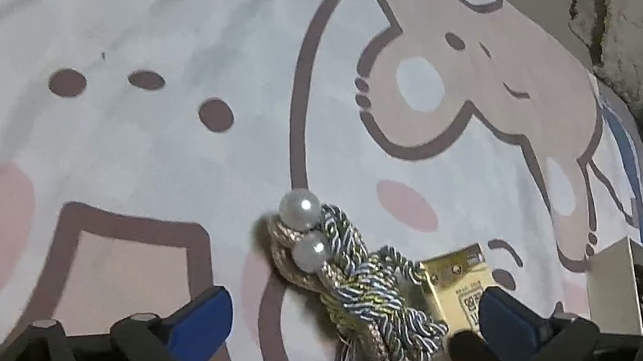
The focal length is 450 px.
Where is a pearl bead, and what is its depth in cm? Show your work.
Location: (298, 212)
Endpoints: (285, 195), (315, 225)
Apparent size = √((315 − 285)² + (225 − 195)²) = 42 px
Real size ≈ 1.9 cm
Distance from the camera = focal length × real size / apparent size = 450 × 1.9 / 42 = 20.4 cm
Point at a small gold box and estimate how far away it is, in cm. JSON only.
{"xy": [453, 289], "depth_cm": 22.5}
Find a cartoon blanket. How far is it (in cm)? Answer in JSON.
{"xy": [153, 29], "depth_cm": 23.0}
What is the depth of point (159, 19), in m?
0.236
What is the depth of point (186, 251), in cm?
18.5
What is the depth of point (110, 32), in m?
0.212
